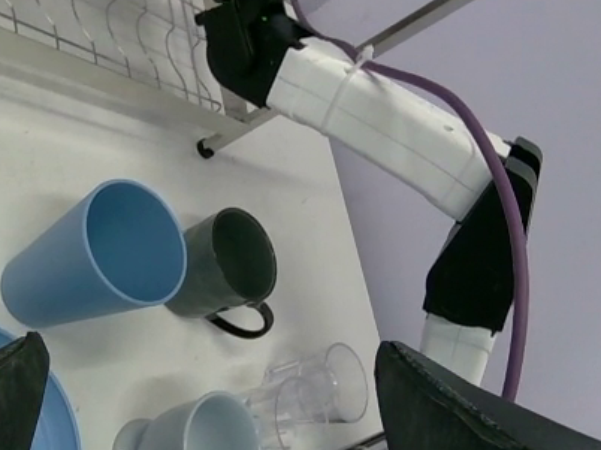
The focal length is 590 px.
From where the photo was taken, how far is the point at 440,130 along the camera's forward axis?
1.462 feet

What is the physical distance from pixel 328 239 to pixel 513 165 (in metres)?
0.462

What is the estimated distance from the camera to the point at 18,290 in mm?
399

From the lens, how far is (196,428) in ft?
1.523

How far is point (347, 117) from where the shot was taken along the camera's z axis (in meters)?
0.463

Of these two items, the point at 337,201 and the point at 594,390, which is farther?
the point at 337,201

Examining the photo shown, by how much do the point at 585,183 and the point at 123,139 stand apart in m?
0.595

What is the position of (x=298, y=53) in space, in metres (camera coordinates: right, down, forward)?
(-0.003, -0.130, 0.463)

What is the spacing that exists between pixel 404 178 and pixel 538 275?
1.511ft

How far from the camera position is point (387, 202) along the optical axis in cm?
96.0

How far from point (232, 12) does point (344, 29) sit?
61.7cm

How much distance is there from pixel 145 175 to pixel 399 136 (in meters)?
0.269

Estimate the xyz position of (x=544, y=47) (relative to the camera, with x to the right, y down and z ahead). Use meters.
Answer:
(0.328, -0.239, 0.858)

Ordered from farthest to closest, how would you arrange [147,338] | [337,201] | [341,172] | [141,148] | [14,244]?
[341,172] → [337,201] → [141,148] → [147,338] → [14,244]

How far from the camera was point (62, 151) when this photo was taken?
50.9 centimetres

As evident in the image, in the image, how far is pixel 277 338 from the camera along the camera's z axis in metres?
0.682

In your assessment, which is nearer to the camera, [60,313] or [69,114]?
[60,313]

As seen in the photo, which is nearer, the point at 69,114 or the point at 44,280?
the point at 44,280

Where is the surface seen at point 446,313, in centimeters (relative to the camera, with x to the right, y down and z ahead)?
(11.0, 6.8, 45.8)

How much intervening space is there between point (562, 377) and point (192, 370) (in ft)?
1.718

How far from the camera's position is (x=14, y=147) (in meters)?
0.468

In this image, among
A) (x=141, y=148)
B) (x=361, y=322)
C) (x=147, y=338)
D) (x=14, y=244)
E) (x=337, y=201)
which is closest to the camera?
(x=14, y=244)

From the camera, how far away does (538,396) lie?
0.820 metres
